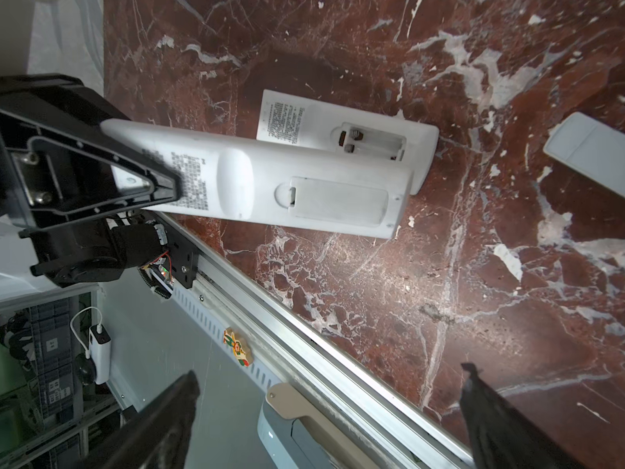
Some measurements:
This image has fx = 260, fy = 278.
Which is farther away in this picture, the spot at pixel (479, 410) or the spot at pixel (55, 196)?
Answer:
the spot at pixel (55, 196)
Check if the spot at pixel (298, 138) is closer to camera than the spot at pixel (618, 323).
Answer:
no
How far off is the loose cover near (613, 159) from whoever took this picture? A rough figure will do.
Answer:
15 cm
